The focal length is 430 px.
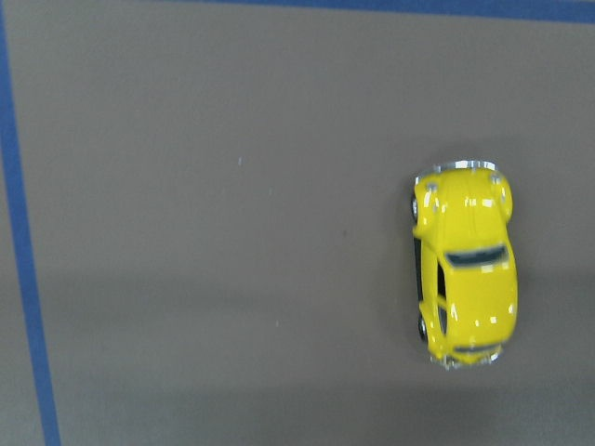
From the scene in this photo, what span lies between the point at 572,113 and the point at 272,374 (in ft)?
0.684

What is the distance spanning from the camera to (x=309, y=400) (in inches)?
10.05

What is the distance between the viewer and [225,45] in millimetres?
195

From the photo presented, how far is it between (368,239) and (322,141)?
2.22 inches

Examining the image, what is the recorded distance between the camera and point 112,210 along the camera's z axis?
0.215 m

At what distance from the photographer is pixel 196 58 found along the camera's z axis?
0.645ft

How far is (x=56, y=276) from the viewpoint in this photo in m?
0.225

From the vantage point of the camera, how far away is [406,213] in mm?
222

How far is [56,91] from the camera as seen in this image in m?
0.198

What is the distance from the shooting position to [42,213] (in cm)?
21.5

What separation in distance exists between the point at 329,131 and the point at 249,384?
149 millimetres

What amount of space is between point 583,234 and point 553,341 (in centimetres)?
6.5

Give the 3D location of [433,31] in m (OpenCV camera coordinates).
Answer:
(0.063, -0.090, 0.199)

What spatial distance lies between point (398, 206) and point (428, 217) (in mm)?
16

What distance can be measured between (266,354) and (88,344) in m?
0.098

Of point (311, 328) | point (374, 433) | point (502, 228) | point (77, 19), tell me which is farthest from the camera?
point (374, 433)

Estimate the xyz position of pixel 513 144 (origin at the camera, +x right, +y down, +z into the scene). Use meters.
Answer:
(0.108, -0.040, 0.215)

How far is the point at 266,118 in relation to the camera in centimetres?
20.6

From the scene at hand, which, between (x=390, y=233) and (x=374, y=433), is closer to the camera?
(x=390, y=233)

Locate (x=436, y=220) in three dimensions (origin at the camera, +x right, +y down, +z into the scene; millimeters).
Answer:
(70, -2, 216)

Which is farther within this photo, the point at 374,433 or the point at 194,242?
the point at 374,433

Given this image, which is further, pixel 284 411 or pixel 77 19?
pixel 284 411

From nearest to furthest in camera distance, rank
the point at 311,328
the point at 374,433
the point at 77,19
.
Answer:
the point at 77,19 < the point at 311,328 < the point at 374,433
